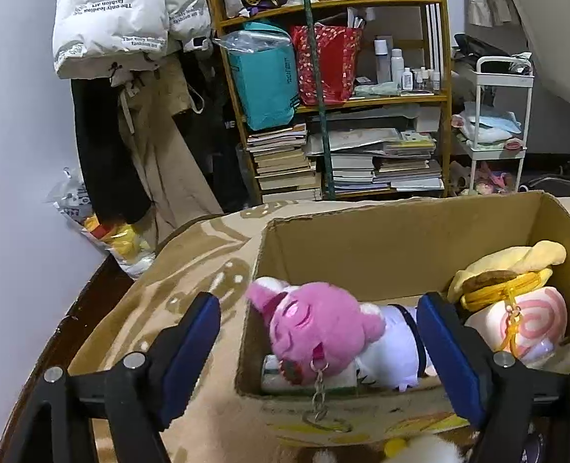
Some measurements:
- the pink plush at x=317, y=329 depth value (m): 0.14
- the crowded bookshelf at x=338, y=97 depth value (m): 0.86
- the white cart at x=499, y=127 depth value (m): 0.72
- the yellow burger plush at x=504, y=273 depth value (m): 0.18
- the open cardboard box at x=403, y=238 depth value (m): 0.24
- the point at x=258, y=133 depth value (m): 0.95
